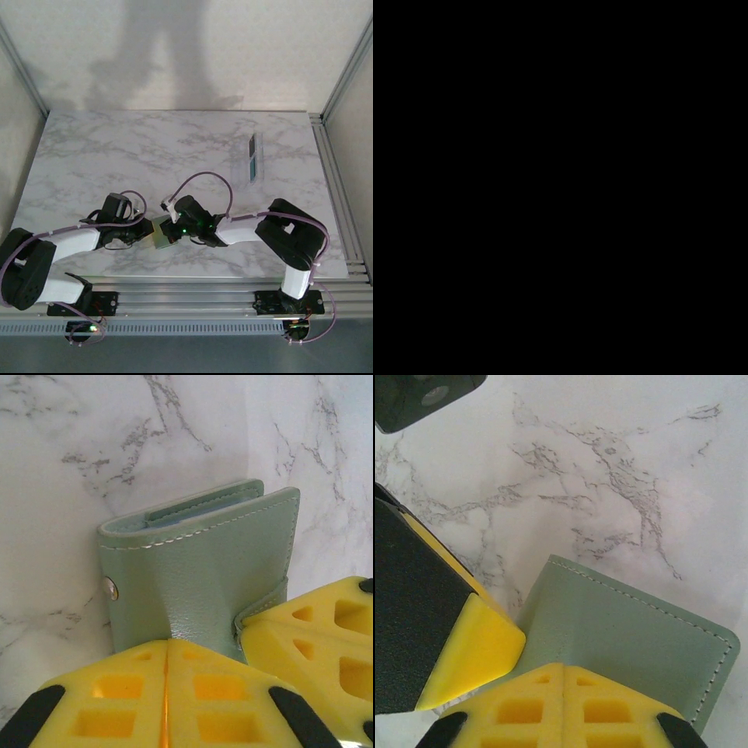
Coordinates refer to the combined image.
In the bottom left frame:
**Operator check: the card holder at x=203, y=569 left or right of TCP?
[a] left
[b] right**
b

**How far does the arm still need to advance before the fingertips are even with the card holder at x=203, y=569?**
0.007 m

